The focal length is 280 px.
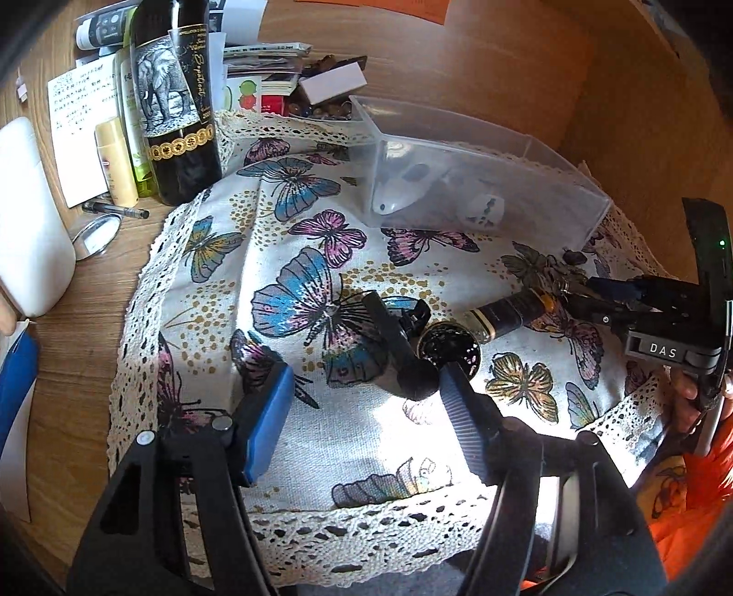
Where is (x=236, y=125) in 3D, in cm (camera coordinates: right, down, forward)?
(-13.3, -17.3, 22.6)

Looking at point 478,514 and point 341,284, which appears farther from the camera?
point 341,284

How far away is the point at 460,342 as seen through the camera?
0.130 metres

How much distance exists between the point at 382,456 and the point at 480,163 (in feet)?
0.607

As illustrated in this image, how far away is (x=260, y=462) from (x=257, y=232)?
0.512 feet

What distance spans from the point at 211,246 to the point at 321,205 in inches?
3.52

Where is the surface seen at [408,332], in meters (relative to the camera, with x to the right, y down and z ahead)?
(0.022, 0.019, 0.145)

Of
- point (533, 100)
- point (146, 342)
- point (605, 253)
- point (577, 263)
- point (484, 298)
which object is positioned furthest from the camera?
point (533, 100)

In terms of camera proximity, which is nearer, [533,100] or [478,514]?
[478,514]

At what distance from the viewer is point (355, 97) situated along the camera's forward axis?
0.245 metres

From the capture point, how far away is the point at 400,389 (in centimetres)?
12.7

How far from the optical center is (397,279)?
0.173 metres

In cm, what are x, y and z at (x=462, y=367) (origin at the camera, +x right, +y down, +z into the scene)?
(4.6, 3.4, 12.7)

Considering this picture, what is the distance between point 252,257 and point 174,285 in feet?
0.177

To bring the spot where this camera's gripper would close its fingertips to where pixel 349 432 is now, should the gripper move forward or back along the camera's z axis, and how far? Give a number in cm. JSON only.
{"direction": "back", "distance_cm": 2.0}

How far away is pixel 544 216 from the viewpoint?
212 millimetres

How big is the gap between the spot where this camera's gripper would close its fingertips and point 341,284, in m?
0.056

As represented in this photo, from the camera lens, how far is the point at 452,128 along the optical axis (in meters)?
0.298

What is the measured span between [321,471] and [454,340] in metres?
0.085

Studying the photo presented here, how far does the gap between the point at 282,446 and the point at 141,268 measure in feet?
0.549

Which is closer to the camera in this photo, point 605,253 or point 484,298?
point 484,298

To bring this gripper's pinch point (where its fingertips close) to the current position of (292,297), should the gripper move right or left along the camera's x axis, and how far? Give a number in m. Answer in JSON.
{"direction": "left", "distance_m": 0.041}

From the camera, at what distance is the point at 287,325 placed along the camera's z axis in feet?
0.463

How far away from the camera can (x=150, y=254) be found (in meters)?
0.166

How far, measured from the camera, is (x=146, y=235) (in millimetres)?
182

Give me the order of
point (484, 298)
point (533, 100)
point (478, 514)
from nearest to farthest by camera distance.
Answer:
point (478, 514), point (484, 298), point (533, 100)

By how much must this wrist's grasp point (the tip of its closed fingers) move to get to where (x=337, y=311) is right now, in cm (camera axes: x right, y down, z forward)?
(-1.6, -2.6, 2.1)
